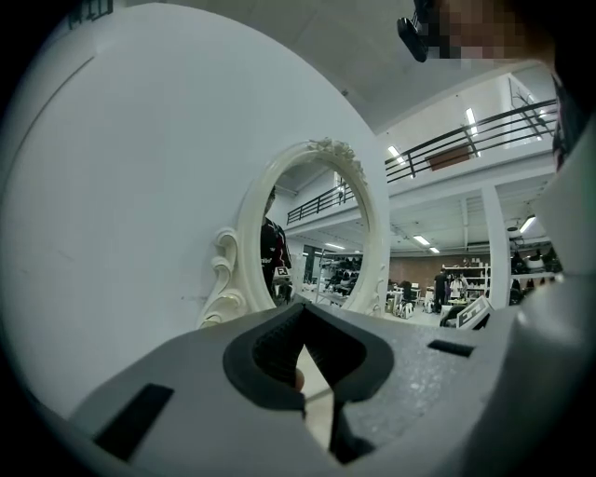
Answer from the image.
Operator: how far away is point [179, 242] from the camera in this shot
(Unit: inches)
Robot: Along the camera's viewing axis, point [179, 242] is 9.8 inches out.
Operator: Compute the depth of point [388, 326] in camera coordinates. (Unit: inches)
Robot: Seen from the camera, point [388, 326] lies at a depth of 2.6 inches.
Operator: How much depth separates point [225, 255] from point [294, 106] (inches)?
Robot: Along the optical axis, point [294, 106] is offset behind point [225, 255] by 5.9 inches.
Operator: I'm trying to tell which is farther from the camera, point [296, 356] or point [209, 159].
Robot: Of the pair point [296, 356] and point [209, 159], the one farther out is point [209, 159].
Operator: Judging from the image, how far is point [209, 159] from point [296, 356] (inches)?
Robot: The straight-line distance between point [209, 159] and point [296, 356] is 15.9 inches.
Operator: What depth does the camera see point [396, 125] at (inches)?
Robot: From the look of it, point [396, 125] is 117.4 inches from the camera.
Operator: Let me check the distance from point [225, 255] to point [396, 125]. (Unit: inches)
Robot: The Euclidean distance from point [225, 255] to point [396, 125] measures 205.7 inches.
